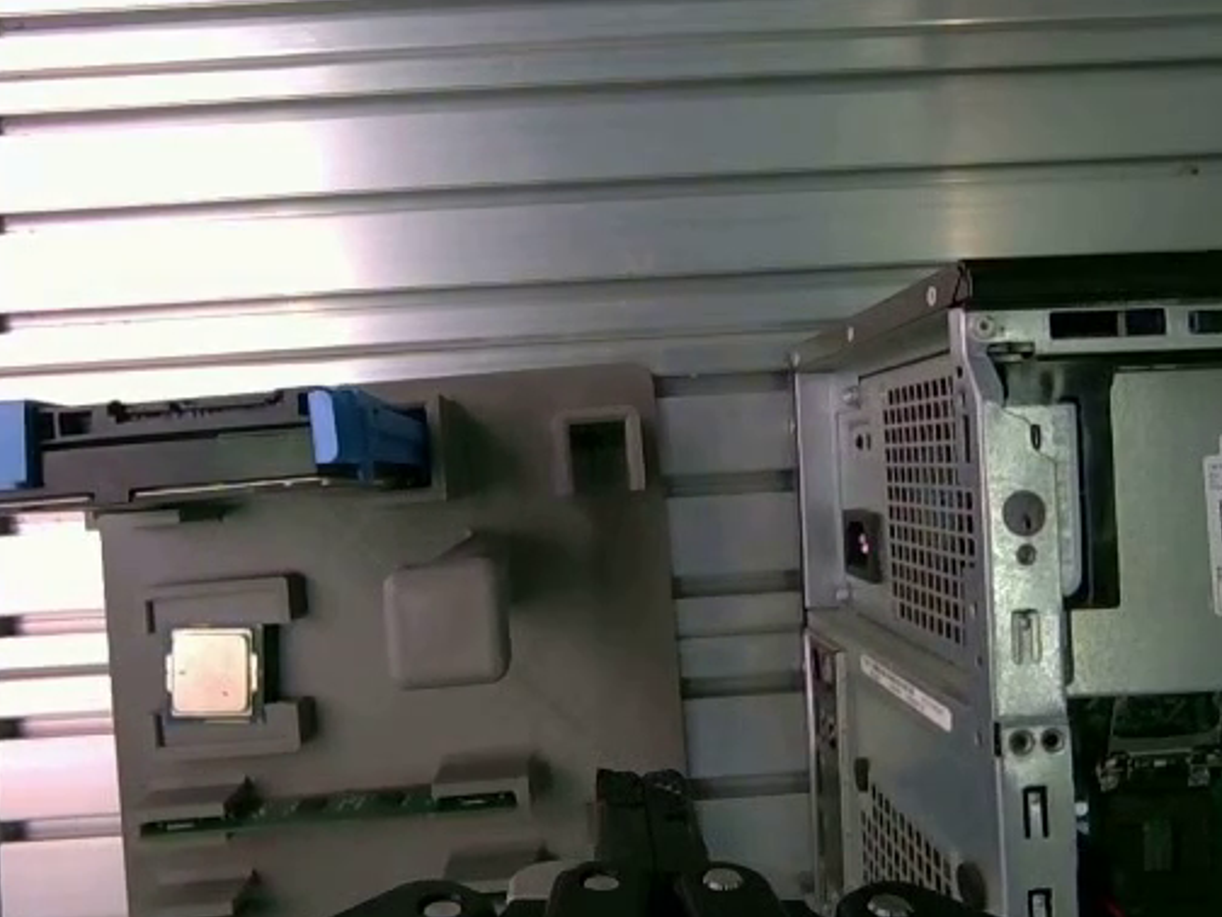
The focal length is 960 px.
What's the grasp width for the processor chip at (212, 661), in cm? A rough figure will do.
About 3 centimeters
